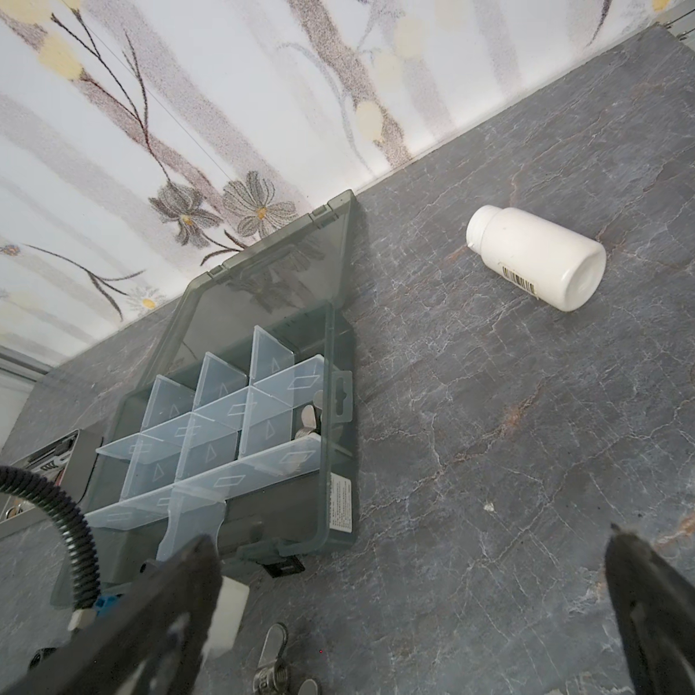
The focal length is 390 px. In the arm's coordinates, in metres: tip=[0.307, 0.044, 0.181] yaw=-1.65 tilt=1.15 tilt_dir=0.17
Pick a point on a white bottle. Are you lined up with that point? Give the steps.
White bottle: at (534, 252)
Spot straight below the gripper: (555, 607)
Error right in the image ≈ 0.037 m (as if seen from straight overhead; perspective puts the point's pixel left of the landing spot)
Error up in the image ≈ 0.196 m
Image right, in the arm's axes = (cos(yaw), sin(yaw)) = (cos(-1.65), sin(-1.65)) = (-0.079, -0.997)
Image up, in the arm's axes = (-sin(yaw), cos(yaw)) = (0.997, -0.079)
Move = error right * image right + error up * image up = 0.037 * (-0.079, -0.997) + 0.196 * (0.997, -0.079) = (0.192, -0.052) m
Target = tip + move = (0.307, 0.044) + (0.192, -0.052) = (0.499, -0.008) m
Length of the move = sqrt(0.192^2 + (-0.052)^2) = 0.199 m
Lined up (within 0.02 m)? 0.199 >= 0.02, so no
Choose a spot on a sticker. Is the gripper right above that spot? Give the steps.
Sticker: at (341, 486)
Spot straight below the gripper: (555, 607)
Error right in the image ≈ -0.132 m
Error up in the image ≈ 0.072 m
Image right, in the arm's axes = (cos(yaw), sin(yaw)) = (cos(-1.65), sin(-1.65)) = (-0.079, -0.997)
Image up, in the arm's axes = (-sin(yaw), cos(yaw)) = (0.997, -0.079)
Move = error right * image right + error up * image up = -0.132 * (-0.079, -0.997) + 0.072 * (0.997, -0.079) = (0.082, 0.126) m
Target = tip + move = (0.307, 0.044) + (0.082, 0.126) = (0.389, 0.170) m
Length of the move = sqrt(0.082^2 + 0.126^2) = 0.150 m
Lined up (within 0.02 m)? 0.150 >= 0.02, so no
